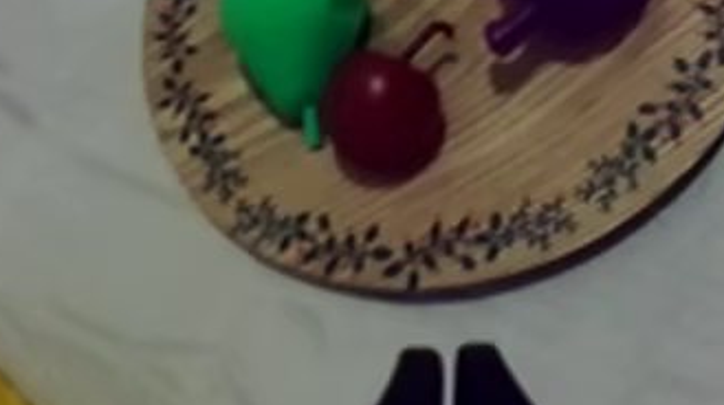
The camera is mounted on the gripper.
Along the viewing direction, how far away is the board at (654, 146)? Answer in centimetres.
32.4cm.
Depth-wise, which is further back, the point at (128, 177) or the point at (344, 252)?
The point at (128, 177).
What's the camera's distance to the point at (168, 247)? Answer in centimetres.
41.5cm.
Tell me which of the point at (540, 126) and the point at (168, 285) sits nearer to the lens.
The point at (540, 126).
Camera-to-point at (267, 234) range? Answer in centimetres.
38.3cm.
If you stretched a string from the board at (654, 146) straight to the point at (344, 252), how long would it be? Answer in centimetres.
13.8cm.
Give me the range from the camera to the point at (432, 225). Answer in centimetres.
35.5cm.
